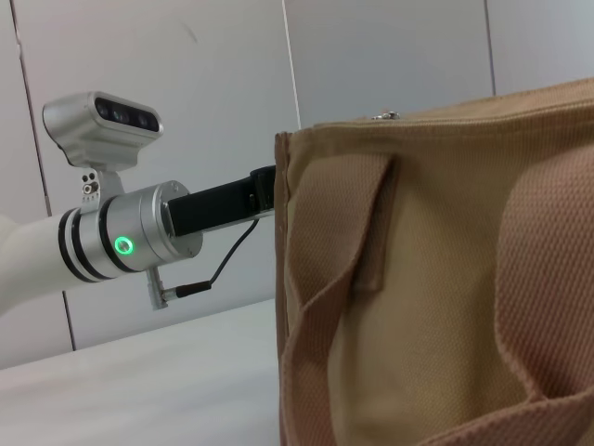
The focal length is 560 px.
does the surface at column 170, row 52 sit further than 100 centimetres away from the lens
no
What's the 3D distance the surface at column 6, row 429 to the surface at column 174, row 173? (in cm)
around 43.7 centimetres
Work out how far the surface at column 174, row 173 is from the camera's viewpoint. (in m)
around 0.871 metres
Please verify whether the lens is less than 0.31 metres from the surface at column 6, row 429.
no
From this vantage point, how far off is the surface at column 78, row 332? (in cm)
around 82.5 centimetres
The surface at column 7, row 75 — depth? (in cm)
around 76.0 centimetres
